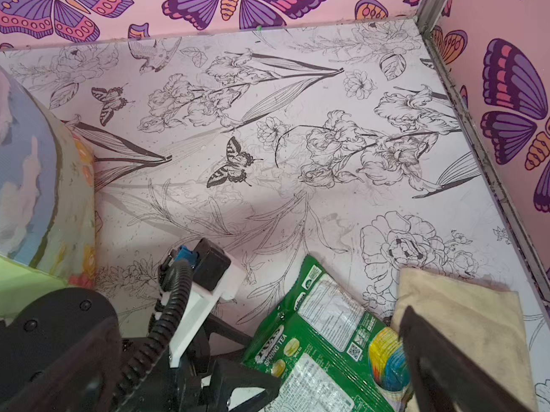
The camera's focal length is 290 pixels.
For the next grasp on the tan cloth near (476,315), shift left or shift right? Tell me briefly.
Right for the tan cloth near (476,315).
Distance, please: fingertips to the teal packet near (322,343). No need to be exact. Tell me briefly.
Estimated at 24 cm.
Give the along-axis distance from the fingertip plane to the tan cloth near (476,315). No need to be exact. Tell me briefly.
Still 15 cm.
